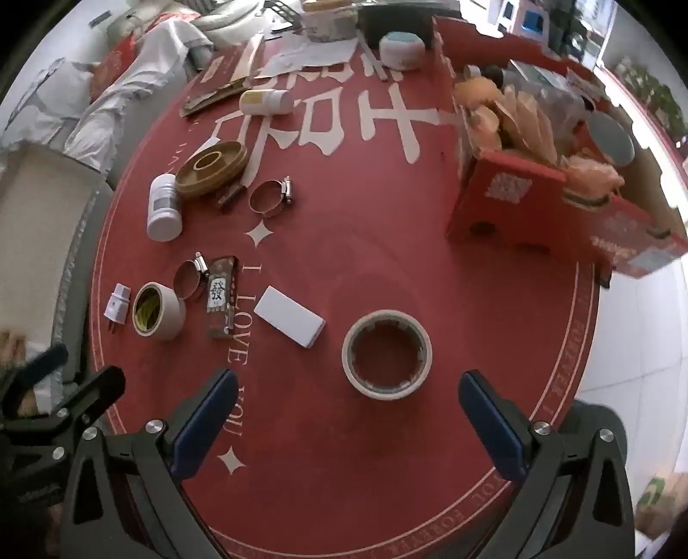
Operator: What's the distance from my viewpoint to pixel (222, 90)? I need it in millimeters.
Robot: 282 millimeters or so.
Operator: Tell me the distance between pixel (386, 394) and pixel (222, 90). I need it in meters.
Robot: That's roughly 0.446 meters.
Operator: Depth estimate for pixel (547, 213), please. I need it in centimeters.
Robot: 12.5 centimeters from the camera.
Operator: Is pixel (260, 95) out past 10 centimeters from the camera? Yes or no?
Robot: yes
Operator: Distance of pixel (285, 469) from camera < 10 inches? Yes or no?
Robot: yes
